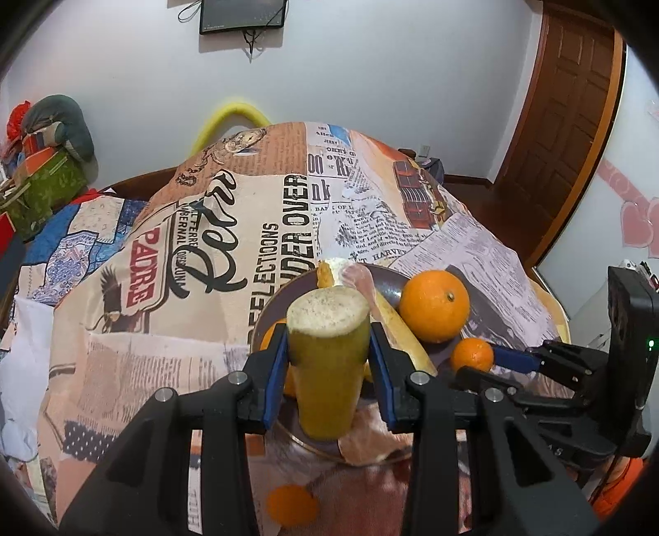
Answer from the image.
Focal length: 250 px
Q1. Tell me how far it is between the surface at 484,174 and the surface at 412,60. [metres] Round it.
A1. About 1.35m

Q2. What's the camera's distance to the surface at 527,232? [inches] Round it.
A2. About 64in

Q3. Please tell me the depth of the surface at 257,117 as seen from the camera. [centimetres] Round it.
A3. About 113cm

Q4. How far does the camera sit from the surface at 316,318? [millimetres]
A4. About 107mm

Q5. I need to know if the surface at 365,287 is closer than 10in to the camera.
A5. Yep

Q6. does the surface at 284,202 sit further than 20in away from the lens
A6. Nope

